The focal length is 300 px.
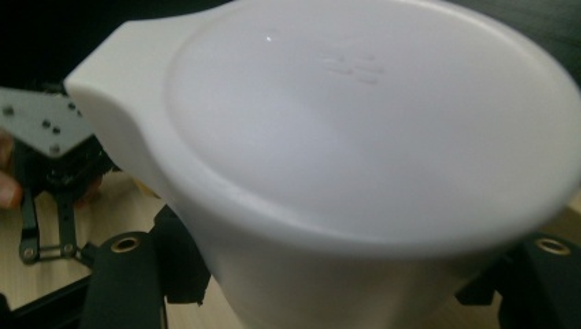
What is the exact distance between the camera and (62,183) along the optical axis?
23.0cm

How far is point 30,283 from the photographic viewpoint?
250 mm

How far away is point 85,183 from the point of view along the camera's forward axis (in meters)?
0.240

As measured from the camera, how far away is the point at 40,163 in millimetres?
227

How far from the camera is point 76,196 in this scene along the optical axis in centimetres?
23.9

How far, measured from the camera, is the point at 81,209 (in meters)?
0.302

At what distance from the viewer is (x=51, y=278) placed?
25.3 cm

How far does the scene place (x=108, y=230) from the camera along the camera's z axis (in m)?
0.286

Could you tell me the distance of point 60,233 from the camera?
0.752 feet
